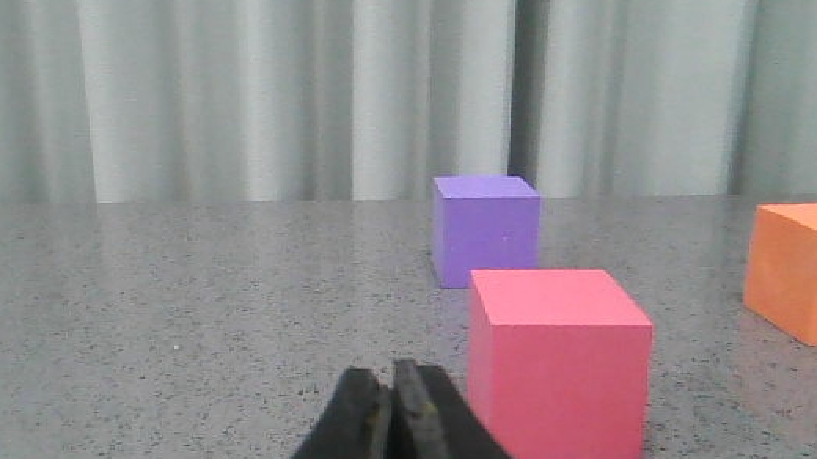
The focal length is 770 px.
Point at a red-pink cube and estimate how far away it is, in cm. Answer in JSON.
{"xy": [561, 341], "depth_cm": 28.6}
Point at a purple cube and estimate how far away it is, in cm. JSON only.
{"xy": [484, 214], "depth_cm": 47.9}
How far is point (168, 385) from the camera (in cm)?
36.8
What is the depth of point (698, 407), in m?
0.35
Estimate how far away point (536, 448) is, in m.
0.30
